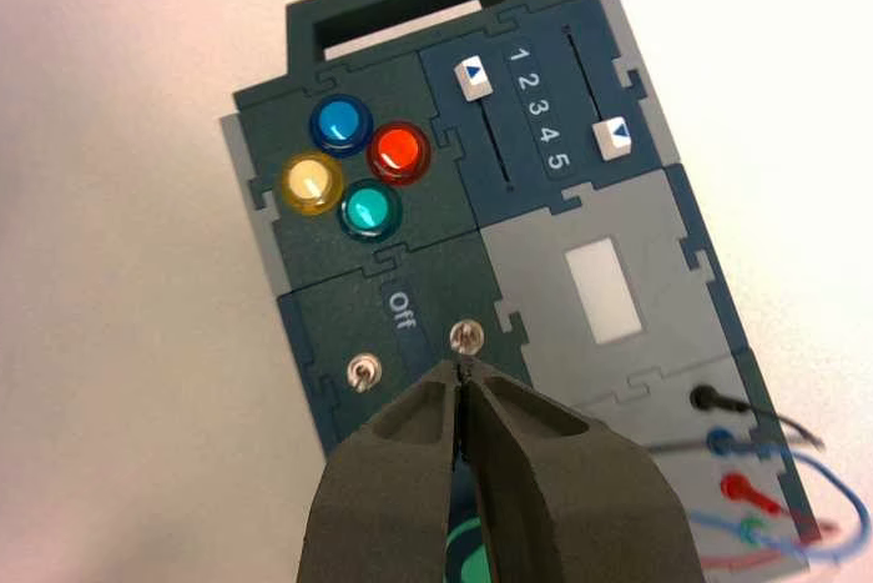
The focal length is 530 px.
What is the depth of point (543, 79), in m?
0.273
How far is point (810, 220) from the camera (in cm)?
35.0
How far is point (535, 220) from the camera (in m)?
0.269
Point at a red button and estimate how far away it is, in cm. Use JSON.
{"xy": [398, 149], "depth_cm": 26.4}
